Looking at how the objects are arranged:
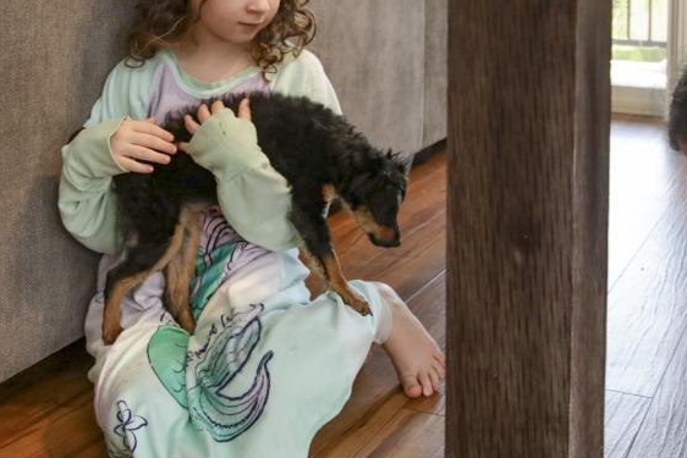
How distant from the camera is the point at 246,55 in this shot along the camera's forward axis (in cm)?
154

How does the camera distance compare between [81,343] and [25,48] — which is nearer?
[25,48]

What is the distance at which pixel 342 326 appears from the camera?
4.66 ft

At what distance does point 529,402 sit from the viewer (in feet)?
2.49

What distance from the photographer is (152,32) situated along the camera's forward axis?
1.47m

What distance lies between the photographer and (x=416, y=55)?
100 inches

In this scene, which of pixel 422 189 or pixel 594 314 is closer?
pixel 594 314

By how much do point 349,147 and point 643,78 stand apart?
2.44 m

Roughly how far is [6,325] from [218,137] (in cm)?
35

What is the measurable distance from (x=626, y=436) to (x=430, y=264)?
2.30 feet

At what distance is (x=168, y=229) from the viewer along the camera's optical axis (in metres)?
1.43

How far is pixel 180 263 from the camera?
4.86 feet

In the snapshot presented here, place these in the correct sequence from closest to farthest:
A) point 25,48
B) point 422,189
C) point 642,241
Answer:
point 25,48 → point 642,241 → point 422,189

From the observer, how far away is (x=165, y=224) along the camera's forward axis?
1.43 metres

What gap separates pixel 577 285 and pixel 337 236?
1459 millimetres

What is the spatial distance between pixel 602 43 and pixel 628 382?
2.87 ft

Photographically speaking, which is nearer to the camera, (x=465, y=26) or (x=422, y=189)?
(x=465, y=26)

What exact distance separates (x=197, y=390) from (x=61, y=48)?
459 millimetres

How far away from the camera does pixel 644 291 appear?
1.86 metres

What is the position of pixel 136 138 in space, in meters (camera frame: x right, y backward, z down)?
(-0.25, -1.36, -0.11)

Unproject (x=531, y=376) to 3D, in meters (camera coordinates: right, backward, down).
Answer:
(0.12, -0.75, 0.10)

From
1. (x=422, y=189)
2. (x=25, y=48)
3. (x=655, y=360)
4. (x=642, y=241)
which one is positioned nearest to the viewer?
(x=25, y=48)

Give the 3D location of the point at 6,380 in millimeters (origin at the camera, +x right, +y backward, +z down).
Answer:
(-441, -1480, 198)
